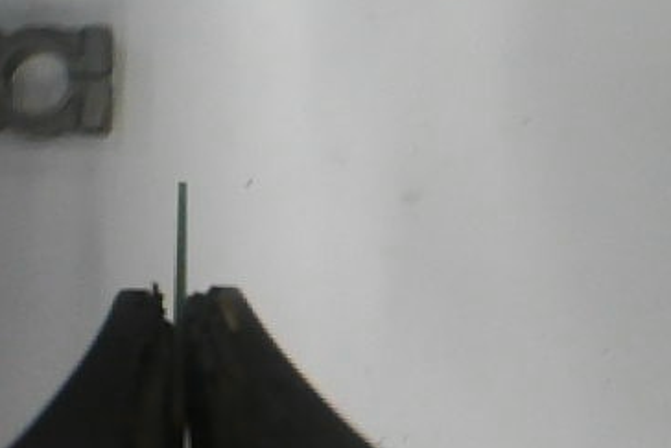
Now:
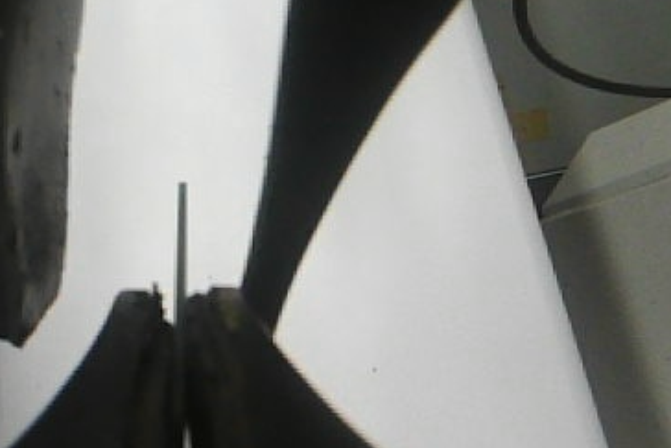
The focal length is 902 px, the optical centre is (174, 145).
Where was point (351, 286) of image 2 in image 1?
[514, 42]
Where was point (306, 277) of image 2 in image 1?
[470, 28]
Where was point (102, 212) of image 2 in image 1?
out of view
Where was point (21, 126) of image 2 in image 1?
moved
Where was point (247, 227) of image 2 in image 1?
out of view
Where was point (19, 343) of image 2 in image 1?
moved
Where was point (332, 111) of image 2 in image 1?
moved
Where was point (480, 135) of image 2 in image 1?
out of view
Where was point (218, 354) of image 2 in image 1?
on the gripper
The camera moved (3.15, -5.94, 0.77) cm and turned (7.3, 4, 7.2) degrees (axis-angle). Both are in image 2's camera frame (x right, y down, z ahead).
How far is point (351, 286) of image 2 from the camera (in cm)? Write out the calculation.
Same point in image 1: (514, 42)
Lens distortion: small
With the camera's turn undone = (514, 42) rotated by (-7.3, -4, -7.2) degrees = (433, 122)
Shift in y = 122 - 286 = -164 px
Pixels from centre = 122 - 145 = -23 px
Depth = (focal length × move down - pixels from centre × move ahead) / shift = (902 × (-5.94) - (-23) × 0.77) / (-164) = (-5357.88 - (-17.71)) / (-164) = -5340.17 / (-164) = 32.6 cm
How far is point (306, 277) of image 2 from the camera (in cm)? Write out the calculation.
Same point in image 1: (470, 28)
Lens distortion: small
With the camera's turn undone = (470, 28) rotated by (-7.3, -4, -7.2) degrees = (390, 113)
Shift in y = 113 - 277 = -164 px
Pixels from centre = 113 - 145 = -32 px
Depth = (focal length × move down - pixels from centre × move ahead) / shift = (902 × (-5.94) - (-32) × 0.77) / (-164) = (-5357.88 - (-24.64)) / (-164) = -5333.24 / (-164) = 32.5 cm
